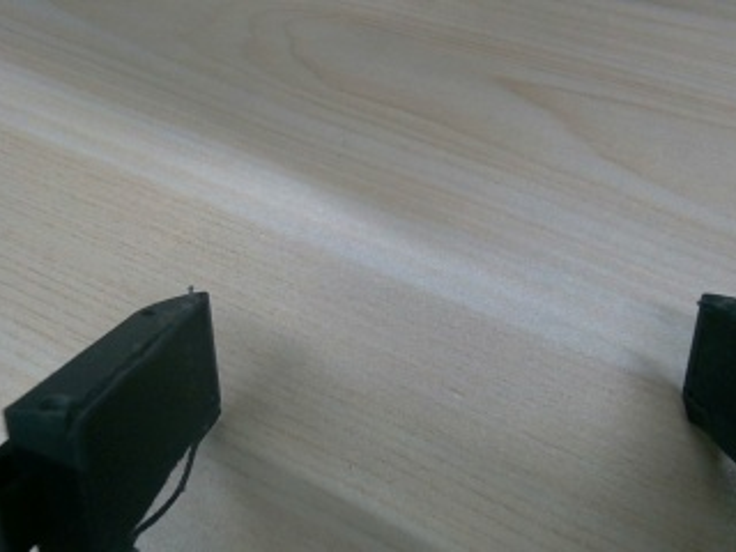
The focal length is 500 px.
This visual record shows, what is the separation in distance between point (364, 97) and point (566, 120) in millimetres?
56

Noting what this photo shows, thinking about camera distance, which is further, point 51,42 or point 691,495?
point 51,42

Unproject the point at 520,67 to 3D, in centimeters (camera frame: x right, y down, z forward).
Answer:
(4.4, -6.1, 14.2)

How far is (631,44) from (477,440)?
4.91 inches

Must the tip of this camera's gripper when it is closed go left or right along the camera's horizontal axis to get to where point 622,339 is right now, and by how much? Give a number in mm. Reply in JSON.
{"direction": "right", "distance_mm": 36}

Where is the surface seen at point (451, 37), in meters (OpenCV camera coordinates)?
(0.026, -0.073, 0.151)

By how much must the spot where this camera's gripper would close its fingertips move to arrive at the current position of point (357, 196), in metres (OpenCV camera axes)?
(-0.019, -0.026, 0.014)

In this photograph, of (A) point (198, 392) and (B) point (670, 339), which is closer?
(A) point (198, 392)

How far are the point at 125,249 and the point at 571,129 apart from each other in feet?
0.384

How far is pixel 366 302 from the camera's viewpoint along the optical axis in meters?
0.111

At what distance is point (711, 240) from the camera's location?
0.109 metres

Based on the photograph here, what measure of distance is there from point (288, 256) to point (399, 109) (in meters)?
0.053

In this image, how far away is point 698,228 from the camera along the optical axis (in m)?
0.111

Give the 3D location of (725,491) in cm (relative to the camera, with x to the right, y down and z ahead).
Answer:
(6.5, 3.9, 8.5)

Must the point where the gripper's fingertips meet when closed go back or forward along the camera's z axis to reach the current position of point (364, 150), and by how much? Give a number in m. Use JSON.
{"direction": "forward", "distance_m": 0.021}

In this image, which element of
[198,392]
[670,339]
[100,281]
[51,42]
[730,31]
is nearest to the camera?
[198,392]

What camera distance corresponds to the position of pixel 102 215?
0.428 feet

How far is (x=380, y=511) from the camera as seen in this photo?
9.1 cm

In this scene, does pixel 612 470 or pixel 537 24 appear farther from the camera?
pixel 537 24

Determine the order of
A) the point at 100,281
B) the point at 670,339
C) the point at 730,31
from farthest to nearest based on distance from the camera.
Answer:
the point at 730,31 → the point at 100,281 → the point at 670,339

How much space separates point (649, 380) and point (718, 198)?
51 mm

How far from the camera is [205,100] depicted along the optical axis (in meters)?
0.147

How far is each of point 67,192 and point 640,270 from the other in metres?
0.143

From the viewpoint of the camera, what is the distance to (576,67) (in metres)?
0.140

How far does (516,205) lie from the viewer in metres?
0.119

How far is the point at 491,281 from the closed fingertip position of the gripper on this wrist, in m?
0.012

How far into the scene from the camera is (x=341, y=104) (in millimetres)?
141
